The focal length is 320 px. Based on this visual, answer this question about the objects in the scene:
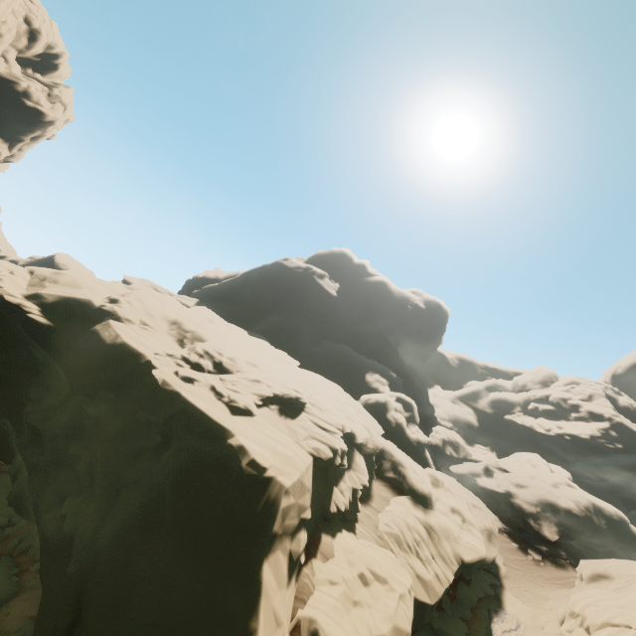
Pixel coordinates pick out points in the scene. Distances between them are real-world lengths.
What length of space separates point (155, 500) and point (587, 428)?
64568 mm

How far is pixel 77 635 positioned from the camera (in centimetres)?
977

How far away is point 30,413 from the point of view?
51.3 ft

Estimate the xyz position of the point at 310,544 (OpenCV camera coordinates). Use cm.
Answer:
(-35, 1055, 1484)

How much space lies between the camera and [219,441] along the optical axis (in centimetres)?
1405

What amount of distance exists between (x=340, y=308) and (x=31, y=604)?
162 feet

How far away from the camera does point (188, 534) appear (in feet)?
38.0

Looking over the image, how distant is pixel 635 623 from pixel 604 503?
1087 inches

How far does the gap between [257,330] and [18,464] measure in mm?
31976

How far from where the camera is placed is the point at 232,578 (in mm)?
11055

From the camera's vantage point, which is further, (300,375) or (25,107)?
(25,107)

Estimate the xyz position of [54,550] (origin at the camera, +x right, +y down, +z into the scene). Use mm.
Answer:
(-9937, 8739, 11977)

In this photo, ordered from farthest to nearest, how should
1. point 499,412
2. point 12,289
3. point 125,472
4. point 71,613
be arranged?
1. point 499,412
2. point 12,289
3. point 125,472
4. point 71,613

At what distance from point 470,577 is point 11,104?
77491mm

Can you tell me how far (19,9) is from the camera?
137 ft

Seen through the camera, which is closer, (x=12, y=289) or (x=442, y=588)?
(x=12, y=289)

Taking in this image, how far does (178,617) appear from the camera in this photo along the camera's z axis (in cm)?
980

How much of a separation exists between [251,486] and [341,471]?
808cm

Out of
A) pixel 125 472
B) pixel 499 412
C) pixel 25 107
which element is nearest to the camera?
pixel 125 472

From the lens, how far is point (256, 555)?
1169 centimetres

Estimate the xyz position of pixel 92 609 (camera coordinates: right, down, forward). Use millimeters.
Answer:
(-6901, 8943, 9750)

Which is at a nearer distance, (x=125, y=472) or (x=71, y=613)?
(x=71, y=613)

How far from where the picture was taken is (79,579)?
10586 mm
